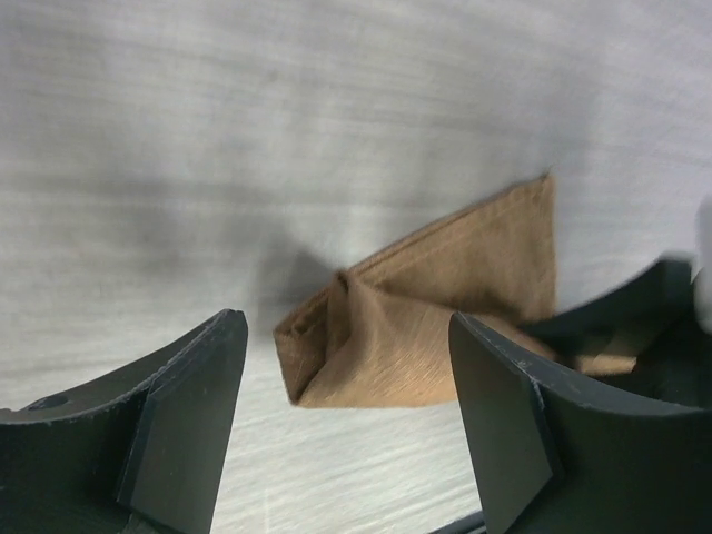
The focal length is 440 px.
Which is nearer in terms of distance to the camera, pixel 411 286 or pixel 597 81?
pixel 411 286

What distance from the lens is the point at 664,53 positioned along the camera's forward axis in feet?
0.960

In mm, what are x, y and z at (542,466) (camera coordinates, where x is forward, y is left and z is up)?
(78, -33, -36)

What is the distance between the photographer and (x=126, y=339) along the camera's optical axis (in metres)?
0.168

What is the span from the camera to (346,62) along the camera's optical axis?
0.599 ft

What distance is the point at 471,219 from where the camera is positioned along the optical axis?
24.2cm

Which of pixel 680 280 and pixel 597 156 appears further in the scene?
pixel 597 156

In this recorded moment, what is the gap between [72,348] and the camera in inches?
6.26

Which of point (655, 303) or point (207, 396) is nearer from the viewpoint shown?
point (207, 396)

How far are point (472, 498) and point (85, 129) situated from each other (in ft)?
1.084

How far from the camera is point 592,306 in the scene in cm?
21.8

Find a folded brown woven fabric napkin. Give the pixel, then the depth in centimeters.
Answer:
(445, 289), 24.7 centimeters

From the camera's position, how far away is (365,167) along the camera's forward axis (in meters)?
0.201

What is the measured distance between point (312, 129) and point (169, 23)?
0.063 meters

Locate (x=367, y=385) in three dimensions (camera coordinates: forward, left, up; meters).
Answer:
(0.191, -0.005, -0.051)

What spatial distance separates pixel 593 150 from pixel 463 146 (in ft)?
0.376

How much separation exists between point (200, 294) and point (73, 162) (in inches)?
2.54

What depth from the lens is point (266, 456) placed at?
21.7 centimetres

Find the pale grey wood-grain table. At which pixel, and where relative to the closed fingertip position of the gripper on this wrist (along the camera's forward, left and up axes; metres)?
(279, 111), offset (0.025, 0.028, 0.081)
